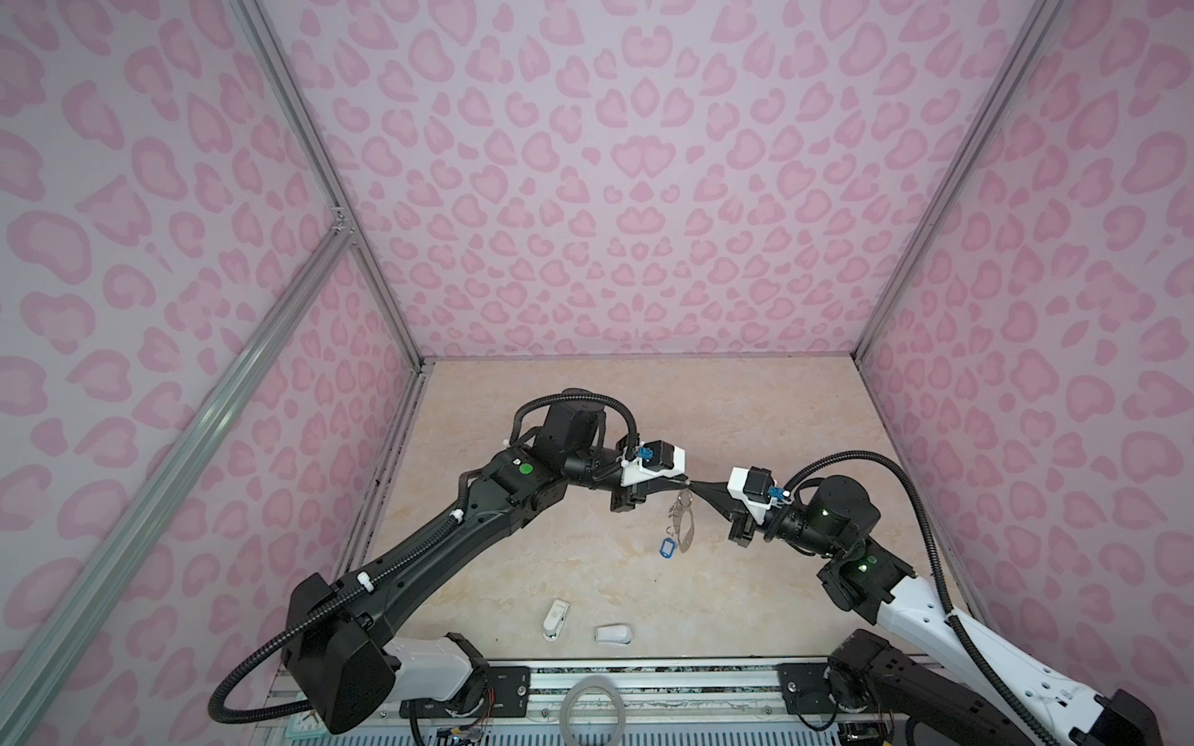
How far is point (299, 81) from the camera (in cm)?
77.5
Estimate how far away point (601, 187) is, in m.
0.925
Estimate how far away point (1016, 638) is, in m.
0.809
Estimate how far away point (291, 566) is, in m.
0.815
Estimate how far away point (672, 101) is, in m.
0.816
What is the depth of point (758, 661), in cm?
78.2
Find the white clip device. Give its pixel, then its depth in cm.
(554, 621), 78.4 cm
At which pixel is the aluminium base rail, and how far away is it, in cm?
(692, 701), 74.3 cm
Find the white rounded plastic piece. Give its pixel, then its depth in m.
(611, 634), 0.786 m
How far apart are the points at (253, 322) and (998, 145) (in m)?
1.285
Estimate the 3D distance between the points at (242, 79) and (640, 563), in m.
1.019
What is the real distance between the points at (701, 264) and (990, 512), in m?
0.744
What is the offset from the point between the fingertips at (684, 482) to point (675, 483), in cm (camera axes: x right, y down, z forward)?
-1.6, -0.3, -2.3
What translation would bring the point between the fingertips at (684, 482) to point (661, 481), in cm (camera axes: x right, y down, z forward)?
-3.8, -0.9, -4.0
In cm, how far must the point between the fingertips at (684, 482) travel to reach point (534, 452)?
22.3
